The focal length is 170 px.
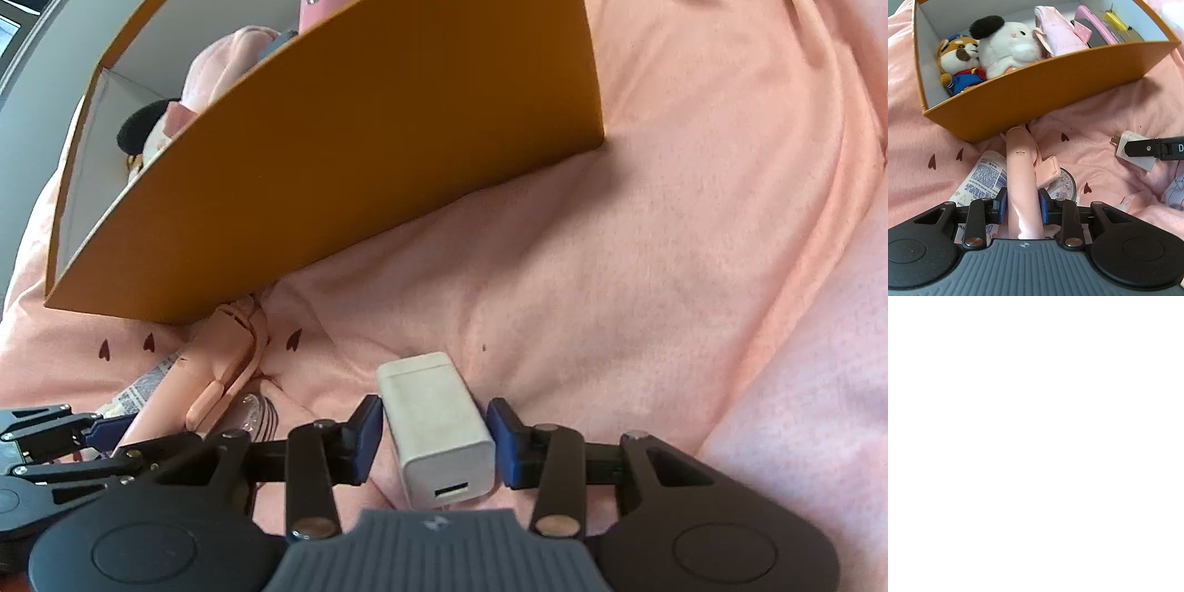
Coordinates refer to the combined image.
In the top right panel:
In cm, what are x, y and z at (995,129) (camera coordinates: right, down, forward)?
(-4.6, -2.1, 18.8)

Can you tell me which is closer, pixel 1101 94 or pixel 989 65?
pixel 989 65

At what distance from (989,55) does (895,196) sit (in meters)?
0.164

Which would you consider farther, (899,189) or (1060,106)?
(1060,106)

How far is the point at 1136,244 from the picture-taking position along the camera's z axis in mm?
51

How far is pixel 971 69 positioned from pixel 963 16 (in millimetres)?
135

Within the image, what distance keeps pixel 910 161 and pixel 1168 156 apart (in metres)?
0.254

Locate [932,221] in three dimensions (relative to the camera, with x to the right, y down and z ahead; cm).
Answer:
(-5.3, 3.8, 6.9)

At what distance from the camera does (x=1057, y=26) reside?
0.452ft

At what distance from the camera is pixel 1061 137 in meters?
0.205

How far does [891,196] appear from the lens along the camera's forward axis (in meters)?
0.094

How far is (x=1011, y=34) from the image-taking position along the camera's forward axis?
147mm

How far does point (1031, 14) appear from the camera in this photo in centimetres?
23.9

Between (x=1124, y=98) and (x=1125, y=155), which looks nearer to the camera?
(x=1125, y=155)

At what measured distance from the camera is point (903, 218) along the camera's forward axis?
97 millimetres

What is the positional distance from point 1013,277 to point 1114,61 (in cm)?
17.9

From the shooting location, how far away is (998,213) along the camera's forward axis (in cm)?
9.2
